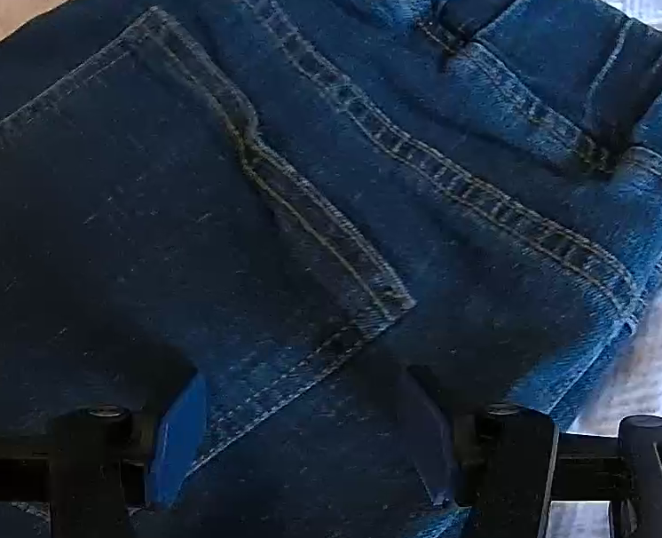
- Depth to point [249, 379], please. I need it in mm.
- 173 mm
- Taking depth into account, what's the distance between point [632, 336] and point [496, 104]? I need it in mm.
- 82 mm
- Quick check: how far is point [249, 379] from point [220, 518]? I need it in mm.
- 38 mm
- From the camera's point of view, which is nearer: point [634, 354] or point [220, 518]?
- point [220, 518]
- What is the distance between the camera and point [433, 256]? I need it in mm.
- 179 mm
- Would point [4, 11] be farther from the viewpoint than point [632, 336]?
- yes
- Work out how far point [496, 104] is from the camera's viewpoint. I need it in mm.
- 187 mm
